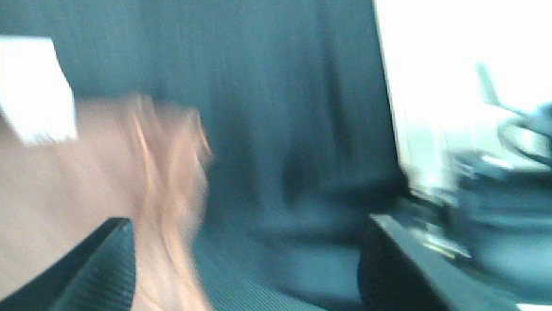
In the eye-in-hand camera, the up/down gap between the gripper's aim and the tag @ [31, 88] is 0.01 metres up.
